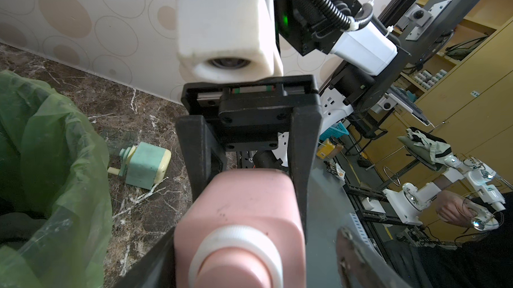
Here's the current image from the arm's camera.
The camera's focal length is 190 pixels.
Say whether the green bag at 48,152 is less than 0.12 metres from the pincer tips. No.
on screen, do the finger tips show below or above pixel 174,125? Below.
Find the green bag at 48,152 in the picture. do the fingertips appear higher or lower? Lower.
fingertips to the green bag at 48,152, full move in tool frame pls 0.219 metres to the left, then 0.023 metres down, then 0.103 metres forward.
